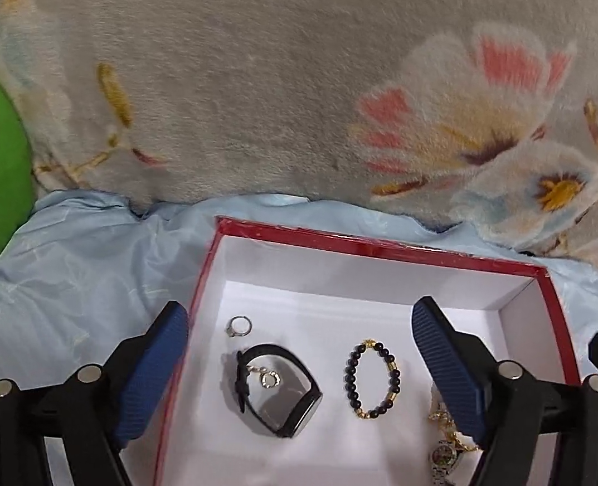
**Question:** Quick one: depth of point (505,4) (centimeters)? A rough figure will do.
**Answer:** 16 cm

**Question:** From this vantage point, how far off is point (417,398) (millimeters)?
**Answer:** 283 mm

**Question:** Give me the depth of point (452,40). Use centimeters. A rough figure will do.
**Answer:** 20 cm

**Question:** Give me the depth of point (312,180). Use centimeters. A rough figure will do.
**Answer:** 34 cm

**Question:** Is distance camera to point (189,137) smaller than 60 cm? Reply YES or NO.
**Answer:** YES

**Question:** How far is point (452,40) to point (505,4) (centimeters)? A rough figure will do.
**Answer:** 5 cm

